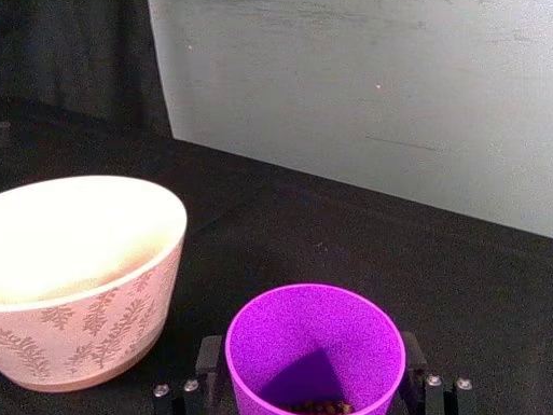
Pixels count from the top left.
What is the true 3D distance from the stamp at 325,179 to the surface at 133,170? Stamp not found.
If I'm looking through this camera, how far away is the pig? Pig not found.
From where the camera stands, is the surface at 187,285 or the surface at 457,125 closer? The surface at 187,285.
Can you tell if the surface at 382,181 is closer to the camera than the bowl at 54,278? No.
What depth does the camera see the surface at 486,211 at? About 0.697 m.
